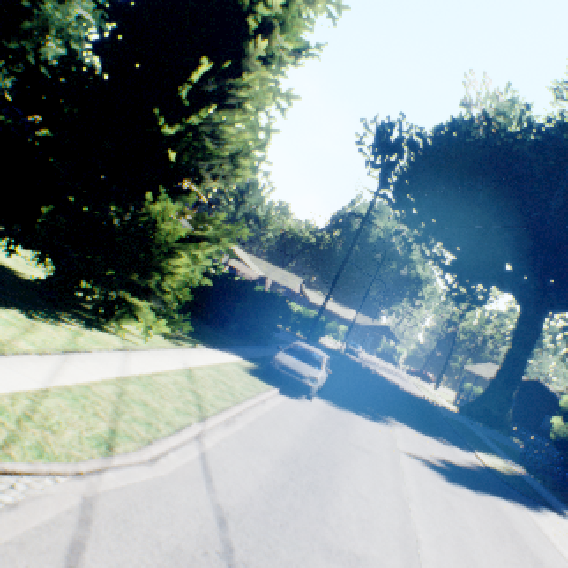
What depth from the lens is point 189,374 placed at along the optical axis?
15.2 m

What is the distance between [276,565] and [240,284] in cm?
2575

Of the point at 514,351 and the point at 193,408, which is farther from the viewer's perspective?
the point at 514,351

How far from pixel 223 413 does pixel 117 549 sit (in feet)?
22.1

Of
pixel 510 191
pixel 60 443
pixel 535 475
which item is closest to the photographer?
pixel 60 443

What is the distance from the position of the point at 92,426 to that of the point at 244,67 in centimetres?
1240

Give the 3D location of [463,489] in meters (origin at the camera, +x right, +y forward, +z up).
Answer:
(5.38, 16.09, -6.11)

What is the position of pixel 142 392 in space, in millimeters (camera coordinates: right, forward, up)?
(-2596, 11618, -2092)

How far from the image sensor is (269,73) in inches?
718

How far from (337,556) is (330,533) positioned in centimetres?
73

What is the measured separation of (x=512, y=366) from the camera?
174ft

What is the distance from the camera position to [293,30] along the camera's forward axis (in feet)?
58.7

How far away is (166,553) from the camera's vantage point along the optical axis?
6186 millimetres

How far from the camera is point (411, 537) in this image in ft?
32.4

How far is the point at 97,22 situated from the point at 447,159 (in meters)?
32.7

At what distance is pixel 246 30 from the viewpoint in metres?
16.6

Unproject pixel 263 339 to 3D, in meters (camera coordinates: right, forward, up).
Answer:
(-0.85, 32.80, -3.14)

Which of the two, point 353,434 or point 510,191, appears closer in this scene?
point 353,434

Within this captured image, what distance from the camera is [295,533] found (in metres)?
8.04

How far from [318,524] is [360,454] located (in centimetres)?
651

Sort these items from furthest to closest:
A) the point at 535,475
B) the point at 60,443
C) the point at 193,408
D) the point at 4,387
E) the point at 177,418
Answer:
1. the point at 535,475
2. the point at 193,408
3. the point at 177,418
4. the point at 4,387
5. the point at 60,443

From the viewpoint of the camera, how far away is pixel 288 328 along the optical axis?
206ft

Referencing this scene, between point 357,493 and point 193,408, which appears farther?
point 193,408
